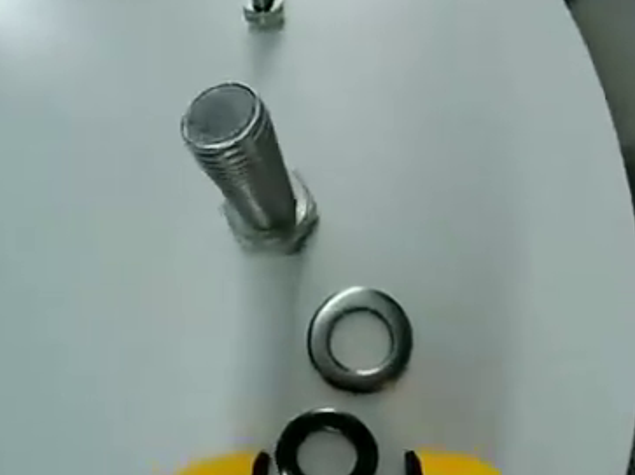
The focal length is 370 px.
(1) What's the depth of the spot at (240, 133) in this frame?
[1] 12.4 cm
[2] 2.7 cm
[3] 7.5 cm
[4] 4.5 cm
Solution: 3
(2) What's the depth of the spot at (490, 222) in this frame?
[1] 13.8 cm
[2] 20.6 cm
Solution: 1
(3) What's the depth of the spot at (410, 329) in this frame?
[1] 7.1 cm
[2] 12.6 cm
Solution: 2
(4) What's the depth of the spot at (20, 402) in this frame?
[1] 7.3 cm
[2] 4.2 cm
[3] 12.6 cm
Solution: 3
